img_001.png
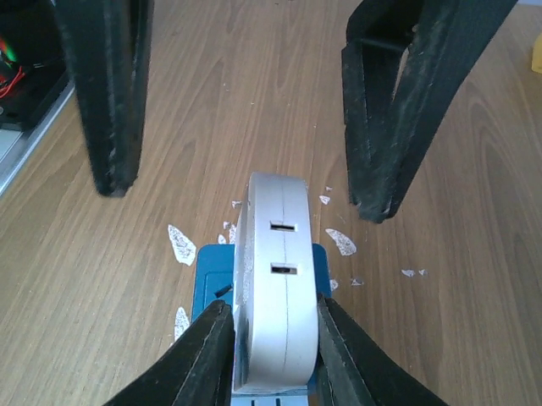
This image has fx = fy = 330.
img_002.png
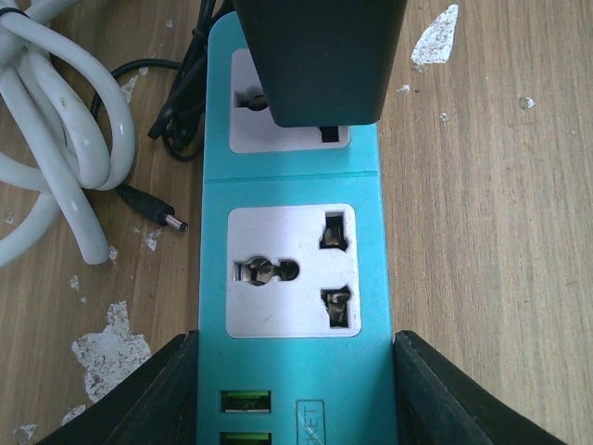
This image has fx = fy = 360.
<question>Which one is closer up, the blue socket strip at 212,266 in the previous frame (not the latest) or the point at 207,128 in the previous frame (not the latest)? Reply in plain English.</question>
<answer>Of the blue socket strip at 212,266 in the previous frame (not the latest) and the point at 207,128 in the previous frame (not the latest), the one in front from the camera's view is the blue socket strip at 212,266 in the previous frame (not the latest).</answer>
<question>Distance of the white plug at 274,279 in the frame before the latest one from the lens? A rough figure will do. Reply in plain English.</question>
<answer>From the lens, the white plug at 274,279 in the frame before the latest one is about 0.09 m away.</answer>
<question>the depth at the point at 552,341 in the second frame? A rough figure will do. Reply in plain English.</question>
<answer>In camera coordinates, the point at 552,341 in the second frame has a depth of 0.11 m.</answer>
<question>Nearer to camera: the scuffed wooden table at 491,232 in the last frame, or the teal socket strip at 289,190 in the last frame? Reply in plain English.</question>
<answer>Of the scuffed wooden table at 491,232 in the last frame and the teal socket strip at 289,190 in the last frame, the camera is closer to the teal socket strip.</answer>
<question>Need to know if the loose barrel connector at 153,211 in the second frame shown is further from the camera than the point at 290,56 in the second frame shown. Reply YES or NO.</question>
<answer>YES</answer>
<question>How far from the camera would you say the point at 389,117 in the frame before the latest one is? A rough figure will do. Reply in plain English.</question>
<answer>The point at 389,117 in the frame before the latest one lies at roughly 0.08 m from the camera.</answer>
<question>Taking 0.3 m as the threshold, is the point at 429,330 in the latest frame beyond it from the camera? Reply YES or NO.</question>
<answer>NO</answer>
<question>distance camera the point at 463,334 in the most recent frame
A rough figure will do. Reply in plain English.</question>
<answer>Measured from the camera, the point at 463,334 in the most recent frame is 0.11 m away.</answer>
